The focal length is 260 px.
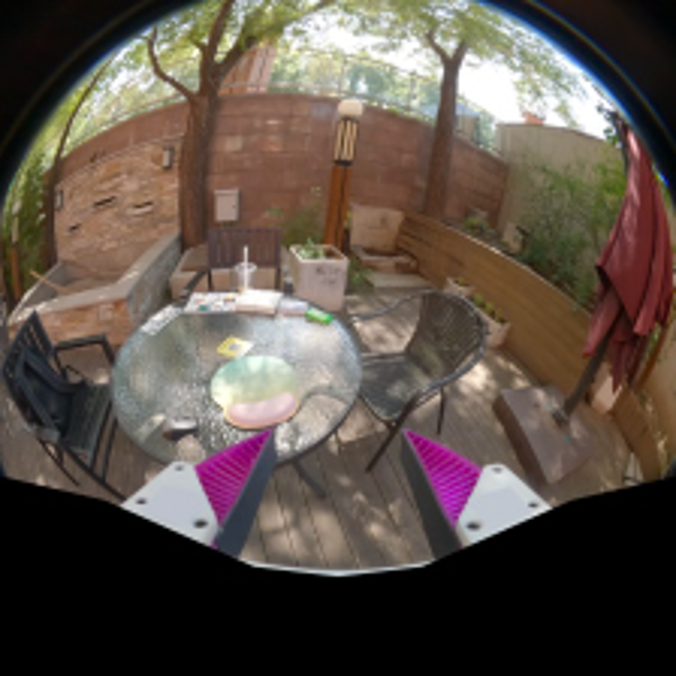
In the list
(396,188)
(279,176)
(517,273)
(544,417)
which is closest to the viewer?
(544,417)

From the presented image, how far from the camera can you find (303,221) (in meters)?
3.300

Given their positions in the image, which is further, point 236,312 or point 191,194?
point 191,194

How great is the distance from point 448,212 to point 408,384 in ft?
13.601

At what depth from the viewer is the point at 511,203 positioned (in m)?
3.950

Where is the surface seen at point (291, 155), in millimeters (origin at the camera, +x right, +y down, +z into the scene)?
(-652, -2506, 2967)

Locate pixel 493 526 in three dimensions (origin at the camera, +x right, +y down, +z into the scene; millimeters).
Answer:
(48, 59, 54)

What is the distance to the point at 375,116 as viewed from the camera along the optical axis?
2.848 meters

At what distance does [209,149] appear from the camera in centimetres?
254.1

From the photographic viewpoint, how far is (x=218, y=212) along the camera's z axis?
9.982ft

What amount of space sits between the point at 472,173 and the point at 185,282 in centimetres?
496.6

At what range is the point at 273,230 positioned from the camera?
4.949 feet

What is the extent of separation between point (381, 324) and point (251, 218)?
2.445 metres

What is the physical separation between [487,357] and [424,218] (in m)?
2.215

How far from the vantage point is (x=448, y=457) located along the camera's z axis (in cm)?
10.9

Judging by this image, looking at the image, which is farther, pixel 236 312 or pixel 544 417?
pixel 544 417

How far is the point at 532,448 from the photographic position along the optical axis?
1.197 m
